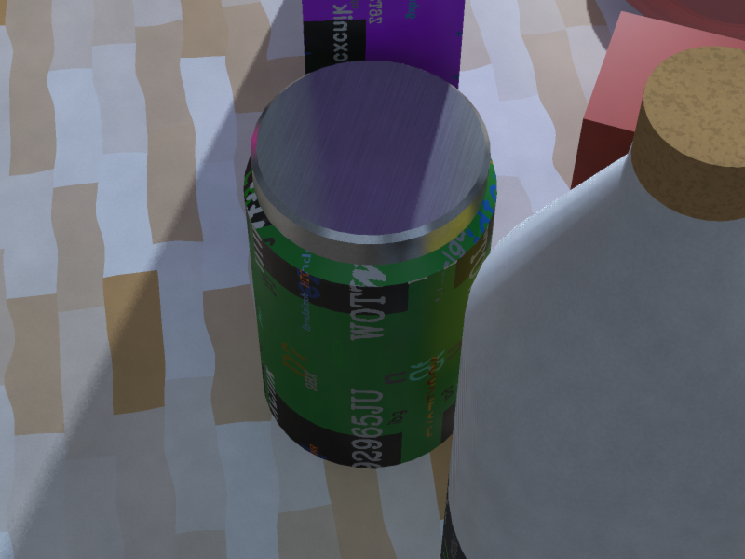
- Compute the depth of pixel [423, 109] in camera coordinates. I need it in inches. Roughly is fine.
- 20 inches.
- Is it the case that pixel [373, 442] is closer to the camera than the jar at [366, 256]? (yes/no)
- No.
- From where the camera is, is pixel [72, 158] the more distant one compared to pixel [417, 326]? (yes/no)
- Yes.
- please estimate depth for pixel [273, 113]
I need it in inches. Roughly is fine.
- 19 inches.
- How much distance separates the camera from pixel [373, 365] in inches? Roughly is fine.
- 20 inches.
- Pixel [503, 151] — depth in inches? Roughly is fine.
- 27 inches.
